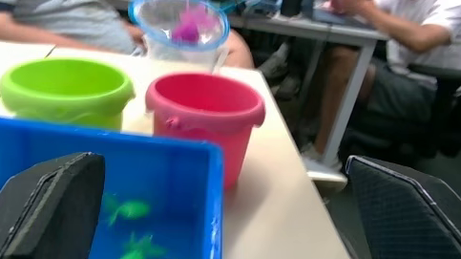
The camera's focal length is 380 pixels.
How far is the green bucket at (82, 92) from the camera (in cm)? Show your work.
Physical size ≈ 11.1 cm
Edges: (0, 82), (132, 98)
Size in the image = √((132 - 0)² + (98 - 82)²) = 133 px
Distance from the camera = focal length · physical size / size in the image = 380 · 11.1 / 133 = 31.7 cm
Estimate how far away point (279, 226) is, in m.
0.352
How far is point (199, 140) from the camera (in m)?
0.334
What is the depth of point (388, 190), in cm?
8.0
